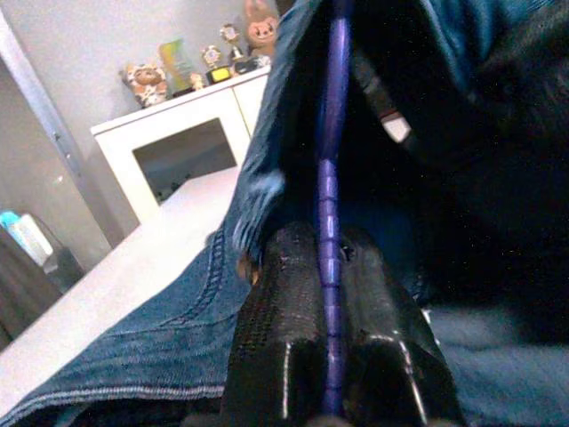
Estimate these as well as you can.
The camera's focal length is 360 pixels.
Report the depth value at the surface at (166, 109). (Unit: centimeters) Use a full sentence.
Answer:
From the lens, the surface at (166, 109) is about 90.9 centimeters away.
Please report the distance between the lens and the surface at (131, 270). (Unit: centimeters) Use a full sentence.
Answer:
The camera is separated from the surface at (131, 270) by 46.5 centimeters.
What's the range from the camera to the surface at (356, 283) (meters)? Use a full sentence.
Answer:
Relative to the camera, the surface at (356, 283) sits at a depth of 0.067 meters.
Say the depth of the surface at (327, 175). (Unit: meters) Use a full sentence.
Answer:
From where the picture was taken, the surface at (327, 175) is about 0.082 meters away.
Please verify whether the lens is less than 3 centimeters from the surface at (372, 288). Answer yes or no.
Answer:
no
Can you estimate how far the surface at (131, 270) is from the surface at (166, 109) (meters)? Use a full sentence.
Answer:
The distance of the surface at (166, 109) from the surface at (131, 270) is about 0.569 meters.
